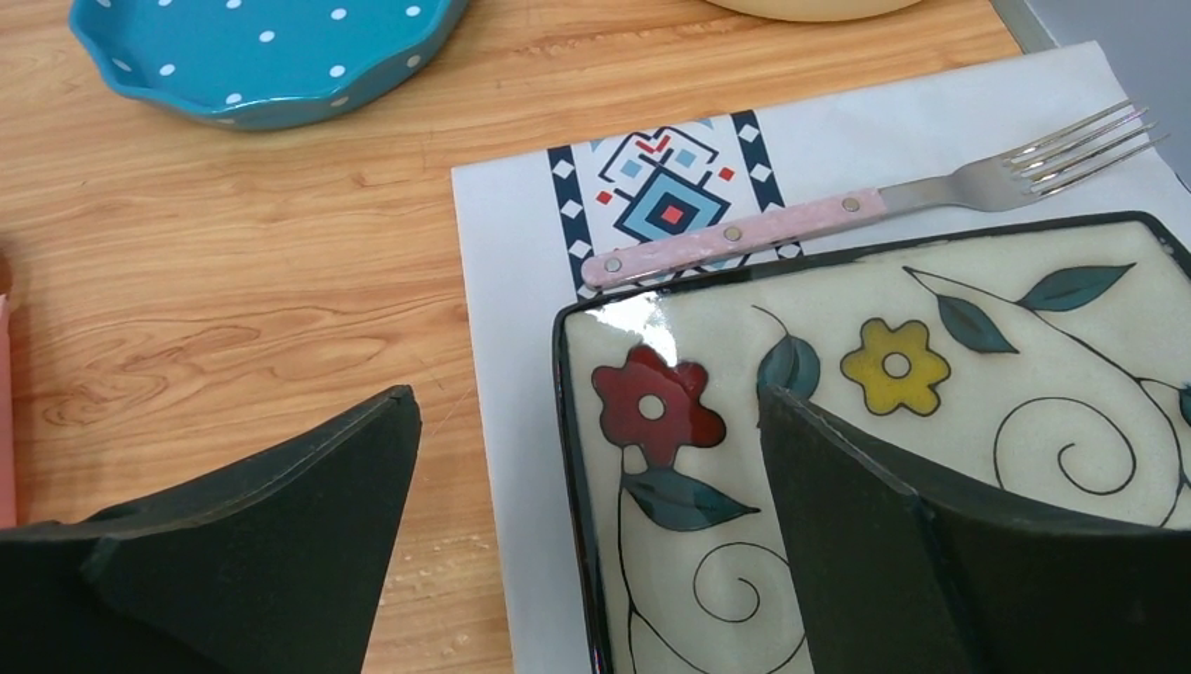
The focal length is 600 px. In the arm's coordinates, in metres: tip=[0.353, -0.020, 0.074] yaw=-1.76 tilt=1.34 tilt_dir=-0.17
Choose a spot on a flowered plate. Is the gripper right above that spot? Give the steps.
Flowered plate: pixel (986, 344)
Going straight down, the gripper lands at: (579, 449)
Gap right in the picture ≈ 0.133 m
Gap up in the picture ≈ 0.035 m
Picture right, in the arm's axes = (cos(yaw), sin(yaw)) = (cos(-1.76), sin(-1.76)) = (-0.188, -0.982)
Picture up, in the arm's axes = (-sin(yaw), cos(yaw)) = (0.982, -0.188)
Move = gap right · picture right + gap up · picture up = 0.133 · (-0.188, -0.982) + 0.035 · (0.982, -0.188) = (0.009, -0.137) m
Target = tip + move = (0.353, -0.020) + (0.009, -0.137) = (0.362, -0.157) m
Distance to move = √(0.009² + (-0.137)²) = 0.137 m
Lined up (within 0.02 m)? 0.137 ≥ 0.02, so no
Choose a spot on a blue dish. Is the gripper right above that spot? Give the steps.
Blue dish: pixel (250, 63)
Going straight down, the gripper lands at: (579, 449)
Gap right in the picture ≈ -0.158 m
Gap up in the picture ≈ 0.188 m
Picture right, in the arm's axes = (cos(yaw), sin(yaw)) = (cos(-1.76), sin(-1.76)) = (-0.188, -0.982)
Picture up, in the arm's axes = (-sin(yaw), cos(yaw)) = (0.982, -0.188)
Move = gap right · picture right + gap up · picture up = -0.158 · (-0.188, -0.982) + 0.188 · (0.982, -0.188) = (0.214, 0.120) m
Target = tip + move = (0.353, -0.020) + (0.214, 0.120) = (0.567, 0.100) m
Distance to move = √(0.214² + 0.120²) = 0.245 m
Lined up (within 0.02 m)? 0.245 ≥ 0.02, so no
